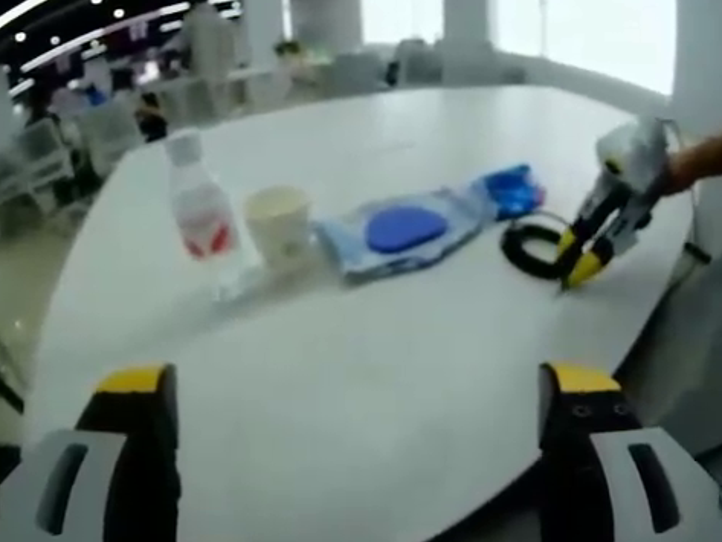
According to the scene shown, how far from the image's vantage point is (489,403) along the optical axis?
0.747 feet

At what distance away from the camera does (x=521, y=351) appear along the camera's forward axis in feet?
0.857

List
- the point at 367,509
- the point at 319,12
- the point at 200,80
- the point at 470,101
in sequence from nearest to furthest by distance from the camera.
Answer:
the point at 367,509
the point at 470,101
the point at 200,80
the point at 319,12

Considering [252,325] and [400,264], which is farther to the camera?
[400,264]

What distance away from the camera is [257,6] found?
12.597 ft

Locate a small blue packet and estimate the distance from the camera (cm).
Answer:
(512,188), 45.0 cm

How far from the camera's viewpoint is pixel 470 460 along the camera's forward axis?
194 millimetres

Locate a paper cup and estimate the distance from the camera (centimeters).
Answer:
(280,226), 30.3 centimeters

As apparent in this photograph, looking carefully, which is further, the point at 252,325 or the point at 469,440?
the point at 252,325

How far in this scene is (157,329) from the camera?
0.289 meters

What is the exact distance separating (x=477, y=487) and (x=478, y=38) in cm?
330.1

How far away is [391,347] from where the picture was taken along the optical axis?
278 mm

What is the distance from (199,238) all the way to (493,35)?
313.4 cm

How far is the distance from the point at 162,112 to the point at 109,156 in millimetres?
692

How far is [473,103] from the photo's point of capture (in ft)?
3.433

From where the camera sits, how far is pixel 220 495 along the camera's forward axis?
0.566 ft

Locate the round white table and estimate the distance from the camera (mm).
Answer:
(356, 379), 254 mm

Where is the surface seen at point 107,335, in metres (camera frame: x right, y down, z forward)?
(-0.279, 0.081, 0.275)

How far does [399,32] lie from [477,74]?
98.37 inches

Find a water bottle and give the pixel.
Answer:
(200, 211)

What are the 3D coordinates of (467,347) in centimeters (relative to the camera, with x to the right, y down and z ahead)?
(9.4, 6.9, 27.2)
